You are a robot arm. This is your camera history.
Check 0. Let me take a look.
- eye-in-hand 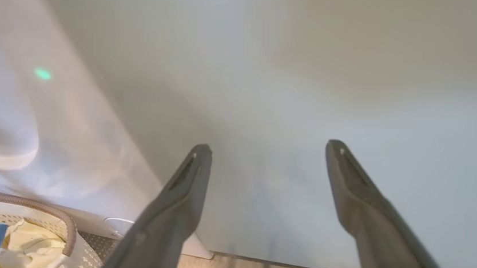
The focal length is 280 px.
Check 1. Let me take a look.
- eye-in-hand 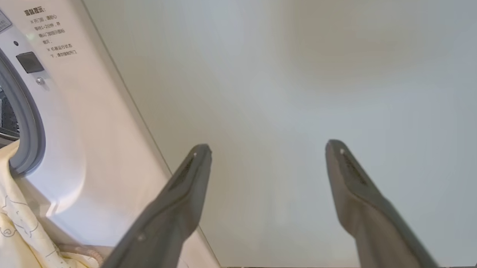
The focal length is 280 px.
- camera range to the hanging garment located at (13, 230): 49 centimeters
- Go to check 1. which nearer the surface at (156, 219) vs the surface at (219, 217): the surface at (156, 219)
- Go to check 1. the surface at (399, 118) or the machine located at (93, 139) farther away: the machine located at (93, 139)
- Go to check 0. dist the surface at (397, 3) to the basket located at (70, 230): 49 centimeters
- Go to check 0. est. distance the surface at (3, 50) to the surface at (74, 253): 31 centimeters
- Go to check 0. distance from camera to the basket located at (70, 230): 44 centimeters
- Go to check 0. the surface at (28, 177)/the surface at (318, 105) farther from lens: the surface at (28, 177)
